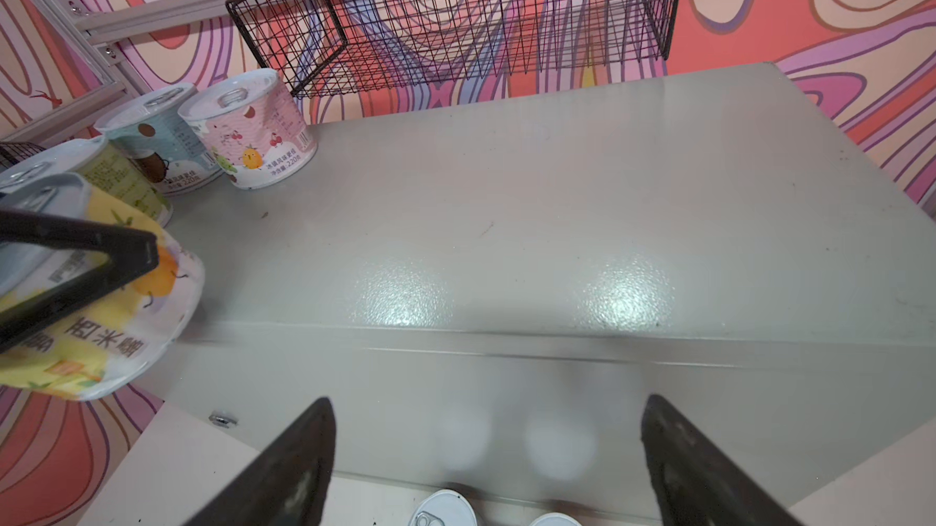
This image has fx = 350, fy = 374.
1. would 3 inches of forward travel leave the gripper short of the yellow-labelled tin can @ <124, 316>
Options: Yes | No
No
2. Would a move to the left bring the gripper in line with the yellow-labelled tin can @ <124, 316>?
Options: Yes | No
Yes
